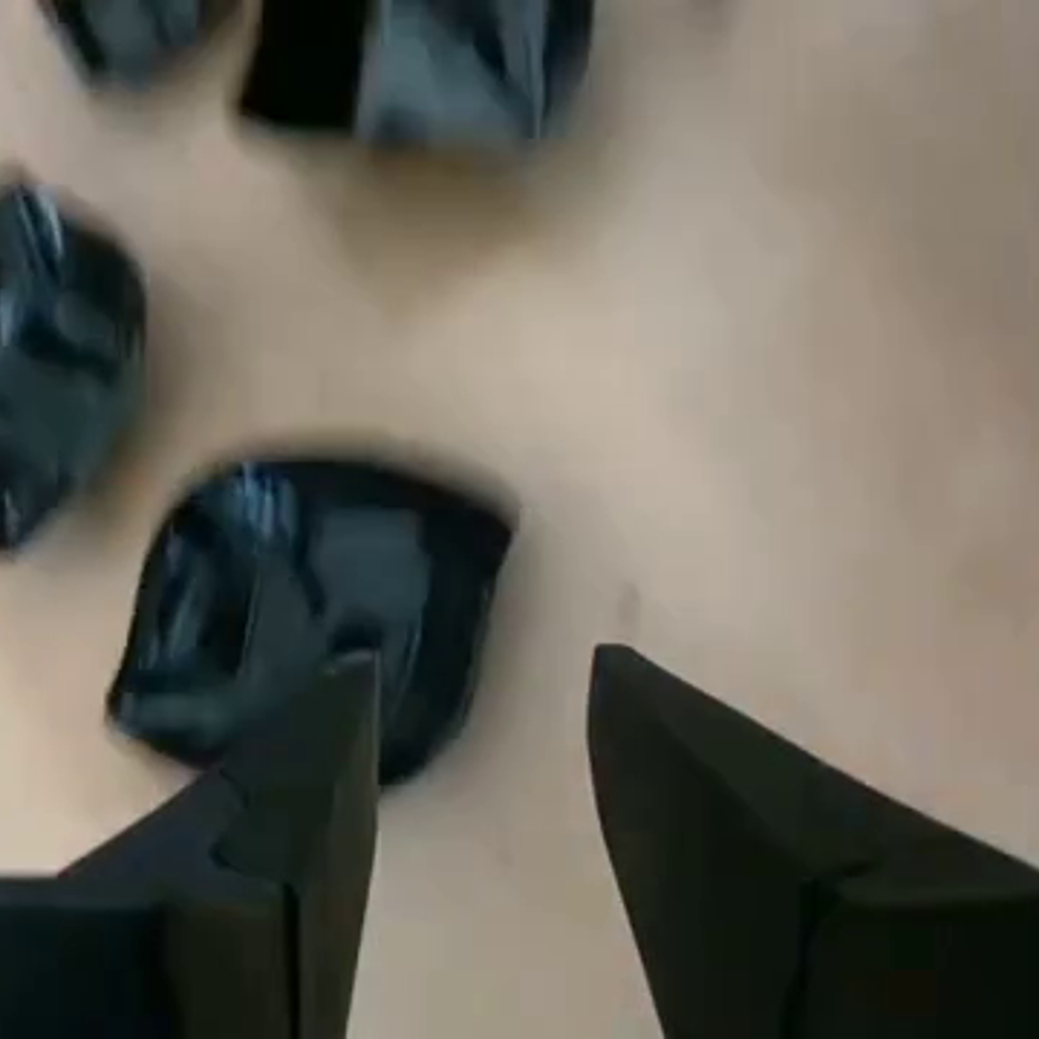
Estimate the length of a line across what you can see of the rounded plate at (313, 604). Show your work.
True size ≈ 8.7 cm
Edge pixels: (141, 582), (478, 661)
Size in pixels = sqrt((478 - 141)^2 + (661 - 582)^2) = 346 px
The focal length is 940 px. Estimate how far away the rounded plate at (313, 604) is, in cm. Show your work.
Depth = focal length * true size / size in pixels = 940 * 8.7 / 346 = 23.6 cm
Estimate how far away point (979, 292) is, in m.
0.209
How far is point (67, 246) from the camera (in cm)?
25.4
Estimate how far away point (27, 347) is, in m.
0.251
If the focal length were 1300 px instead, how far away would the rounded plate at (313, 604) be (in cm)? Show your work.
Depth = focal length * true size / size in pixels = 1300 * 8.7 / 346 = 32.7 cm
